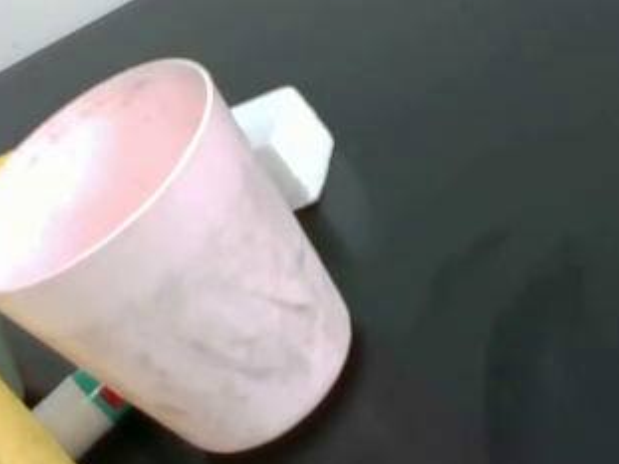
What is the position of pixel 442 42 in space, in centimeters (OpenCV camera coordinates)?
(3.9, -5.6, 35.2)

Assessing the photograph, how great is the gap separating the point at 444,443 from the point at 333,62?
163 mm

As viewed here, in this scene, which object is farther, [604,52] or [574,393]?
[604,52]

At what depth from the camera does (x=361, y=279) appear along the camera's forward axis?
11.79 inches

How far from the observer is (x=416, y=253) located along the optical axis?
11.61 inches

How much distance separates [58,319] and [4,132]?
26.0cm

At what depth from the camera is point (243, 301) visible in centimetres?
25.0

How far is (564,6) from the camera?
1.090 ft

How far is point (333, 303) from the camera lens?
0.279 m

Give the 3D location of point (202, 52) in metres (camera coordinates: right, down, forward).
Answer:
(-0.038, -0.064, 0.432)

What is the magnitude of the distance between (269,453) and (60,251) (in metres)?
0.066

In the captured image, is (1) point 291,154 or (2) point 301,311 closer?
(2) point 301,311

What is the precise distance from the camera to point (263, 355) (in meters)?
0.260

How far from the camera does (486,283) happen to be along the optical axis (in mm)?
275

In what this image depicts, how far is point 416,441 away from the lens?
10.00 inches

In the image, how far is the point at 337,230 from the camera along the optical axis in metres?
0.319

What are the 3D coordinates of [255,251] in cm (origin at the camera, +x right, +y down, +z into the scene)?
(-1.1, 0.4, 25.0)

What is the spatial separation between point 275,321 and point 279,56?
16.0 cm

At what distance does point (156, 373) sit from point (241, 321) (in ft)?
0.068

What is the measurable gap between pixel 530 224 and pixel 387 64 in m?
0.099

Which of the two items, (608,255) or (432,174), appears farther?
(432,174)
